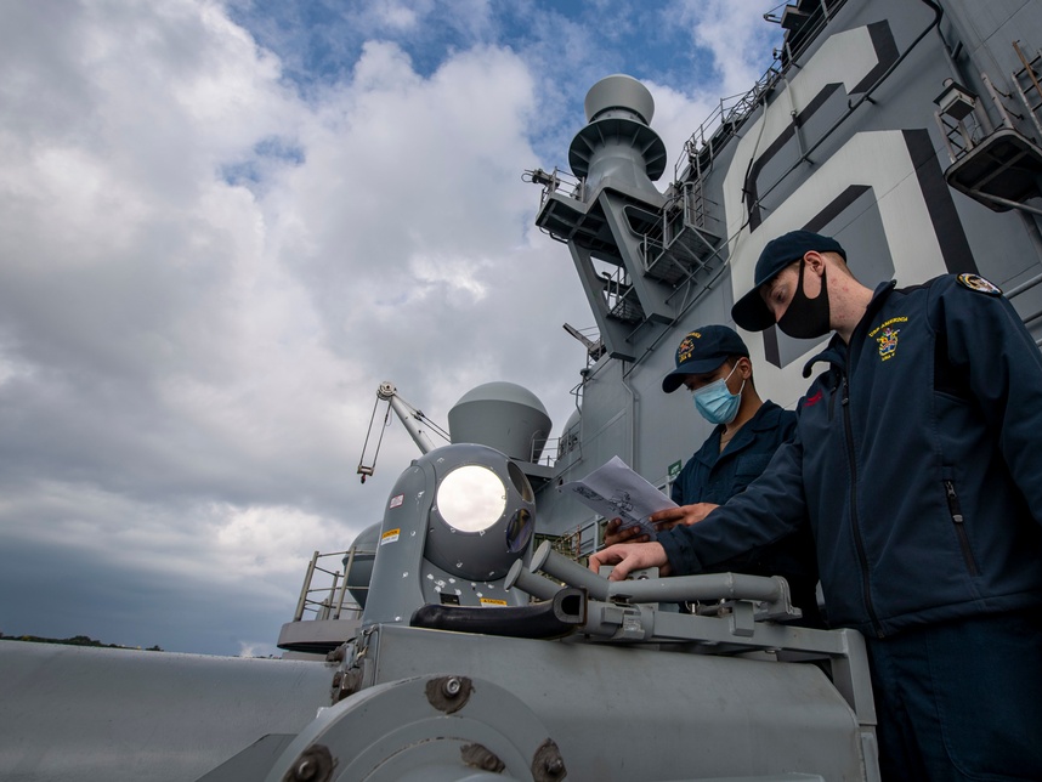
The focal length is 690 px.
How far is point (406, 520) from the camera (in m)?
2.24
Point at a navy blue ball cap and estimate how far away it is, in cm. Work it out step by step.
Location: (771, 267)
Edge pixels: (736, 323), (811, 232)
Span in pixels = sqrt((811 - 736)**2 + (323 - 232)**2) = 118 px
Physical span ~ 28.2 cm
Distance from the camera = focal length * physical span / span in pixels = 690 * 28.2 / 118 = 164.9 cm
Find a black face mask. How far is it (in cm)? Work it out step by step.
Location: (807, 311)
Edge pixels: (799, 339), (821, 270)
Span in pixels = sqrt((821 - 799)**2 + (339 - 270)**2) = 72 px
Physical span ~ 16.7 cm
Distance from the camera = focal length * physical span / span in pixels = 690 * 16.7 / 72 = 160.0 cm
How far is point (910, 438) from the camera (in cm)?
127.3
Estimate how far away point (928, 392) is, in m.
1.29
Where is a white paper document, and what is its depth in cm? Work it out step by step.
Location: (621, 496)
Edge pixels: (565, 483), (675, 506)
Span in pixels = sqrt((675 - 565)**2 + (506 - 483)**2) = 112 px
Physical span ~ 26.4 cm
Distance from the camera = focal length * physical span / span in pixels = 690 * 26.4 / 112 = 162.6 cm
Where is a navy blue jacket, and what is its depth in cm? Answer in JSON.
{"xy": [945, 483], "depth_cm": 122.3}
